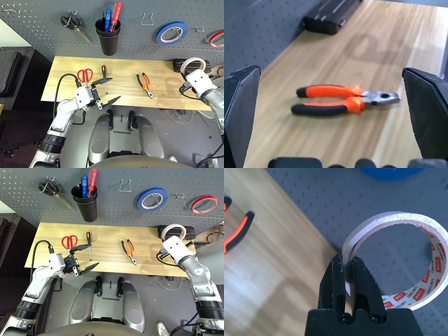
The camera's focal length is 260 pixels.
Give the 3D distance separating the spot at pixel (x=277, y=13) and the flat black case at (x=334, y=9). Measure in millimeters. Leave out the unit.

156

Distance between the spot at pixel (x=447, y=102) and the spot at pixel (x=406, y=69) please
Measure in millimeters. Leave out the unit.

33

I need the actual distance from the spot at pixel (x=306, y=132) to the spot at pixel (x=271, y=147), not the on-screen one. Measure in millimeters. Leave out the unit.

50

